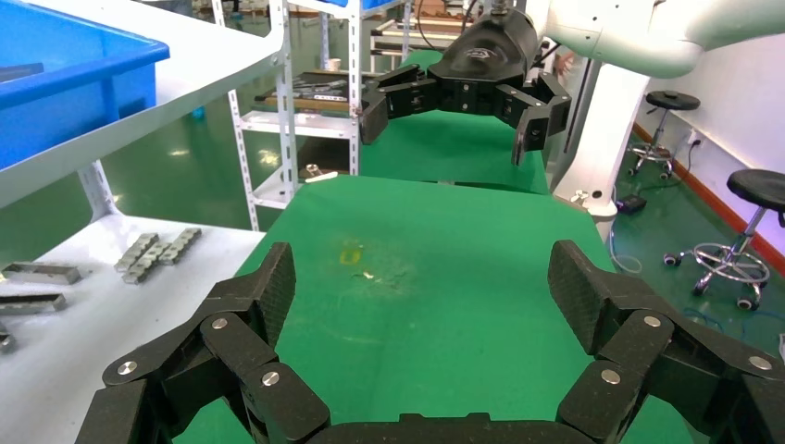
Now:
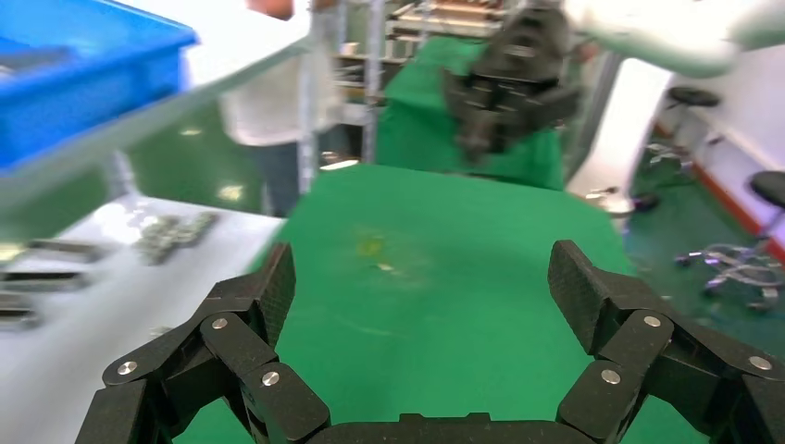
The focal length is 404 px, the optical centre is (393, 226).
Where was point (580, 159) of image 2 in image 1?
[565, 165]
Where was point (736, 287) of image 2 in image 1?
[727, 284]
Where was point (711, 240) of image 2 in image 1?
[698, 239]
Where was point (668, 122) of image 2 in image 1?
[650, 126]
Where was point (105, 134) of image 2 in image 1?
[74, 148]
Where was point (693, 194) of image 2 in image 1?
[678, 195]
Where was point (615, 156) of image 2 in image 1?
[598, 161]
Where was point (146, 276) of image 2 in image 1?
[129, 295]
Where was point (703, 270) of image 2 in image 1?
[693, 269]
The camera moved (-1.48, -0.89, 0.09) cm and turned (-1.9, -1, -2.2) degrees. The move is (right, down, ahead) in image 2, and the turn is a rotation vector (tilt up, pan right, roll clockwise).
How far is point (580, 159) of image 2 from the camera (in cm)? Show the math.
In image 1: (565, 165)
Lens distortion: small
Without the rotation = (565, 165) rotated by (1.9, 1, 2.2) degrees = (577, 158)
Disparity in x = 577 - 580 = -3 px, too small to triangulate
Estimated depth ~ 181.3 cm
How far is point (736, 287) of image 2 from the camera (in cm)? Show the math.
In image 1: (727, 284)
Lens distortion: small
Without the rotation = (727, 284) rotated by (1.9, 1, 2.2) degrees = (735, 284)
Disparity in y = 284 - 287 = -3 px, too small to triangulate
Estimated depth ~ 193.8 cm
